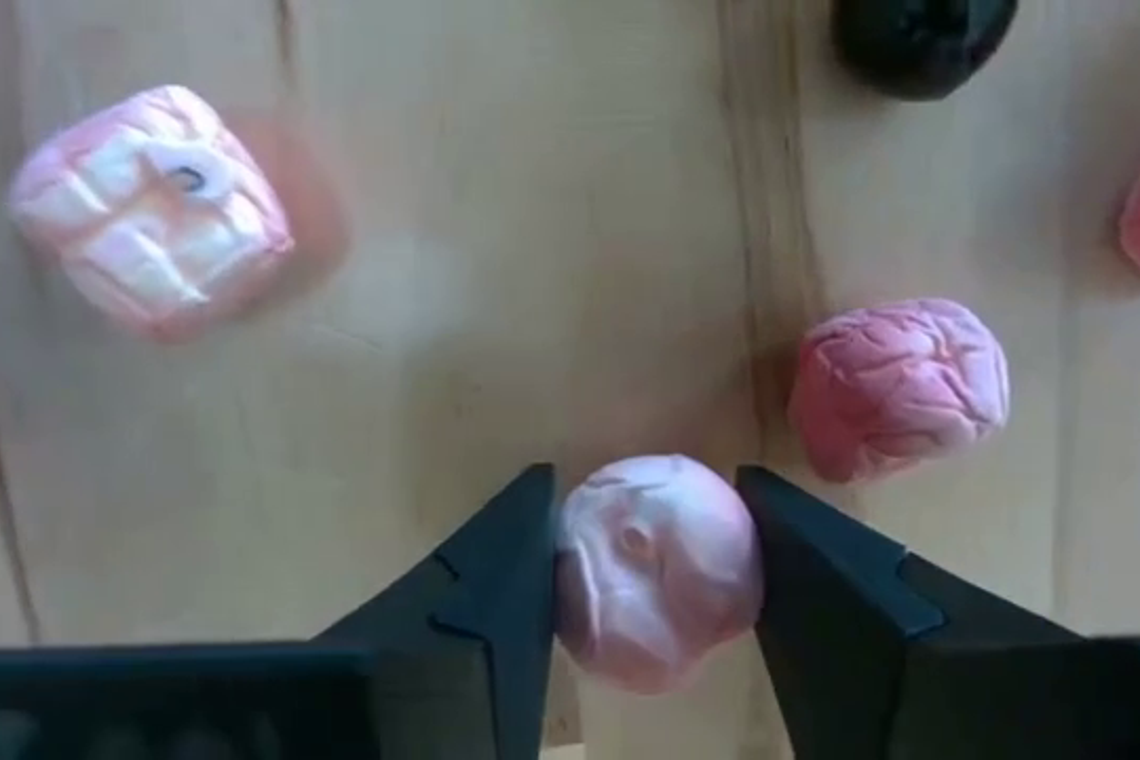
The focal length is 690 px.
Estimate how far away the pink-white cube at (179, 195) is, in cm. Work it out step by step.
True span ≈ 2.5 cm
Edge pixels: (74, 280), (242, 145)
Span in pixels = √((242 - 74)² + (280 - 145)²) = 216 px
Distance = focal length × true span / span in pixels = 690 × 2.5 / 216 = 8.0 cm
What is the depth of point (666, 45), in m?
0.103
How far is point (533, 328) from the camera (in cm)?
10.9
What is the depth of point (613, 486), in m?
0.092
